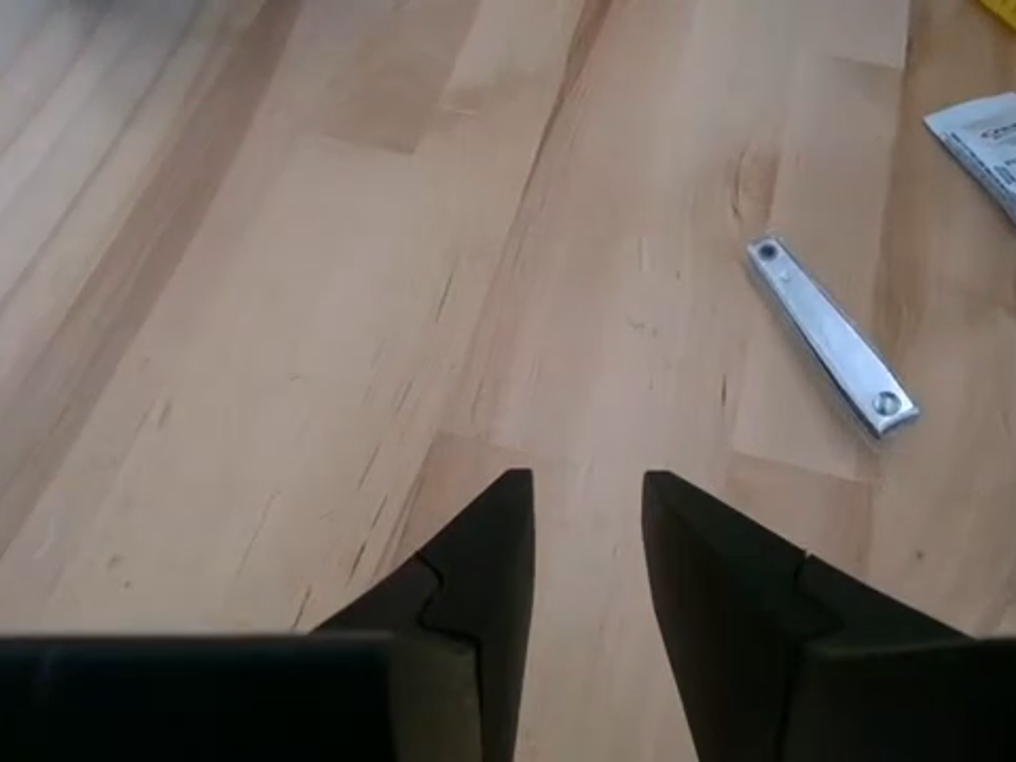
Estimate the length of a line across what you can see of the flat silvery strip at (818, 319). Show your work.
Physical size ≈ 7.9 cm
Edge pixels: (760, 239), (896, 425)
Apparent size = √((896 - 760)² + (425 - 239)²) = 230 px
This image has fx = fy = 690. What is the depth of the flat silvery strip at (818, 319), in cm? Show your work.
Distance from the camera = focal length · physical size / apparent size = 690 · 7.9 / 230 = 23.7 cm
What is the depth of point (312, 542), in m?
0.206
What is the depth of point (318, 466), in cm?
21.6
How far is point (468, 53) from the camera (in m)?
0.289
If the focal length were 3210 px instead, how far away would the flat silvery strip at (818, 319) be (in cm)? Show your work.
Distance from the camera = focal length · physical size / apparent size = 3210 · 7.9 / 230 = 110.3 cm
